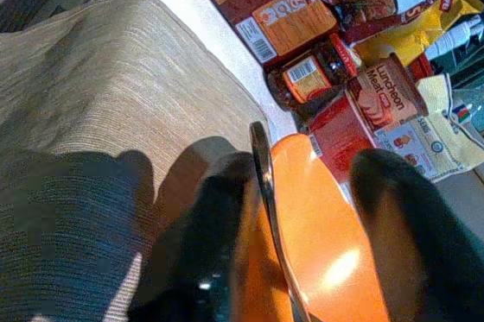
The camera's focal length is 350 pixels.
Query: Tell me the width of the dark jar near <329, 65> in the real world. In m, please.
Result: 0.056 m
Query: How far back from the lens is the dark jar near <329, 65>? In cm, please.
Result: 42.9 cm
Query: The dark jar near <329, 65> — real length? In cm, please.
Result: 11.2 cm
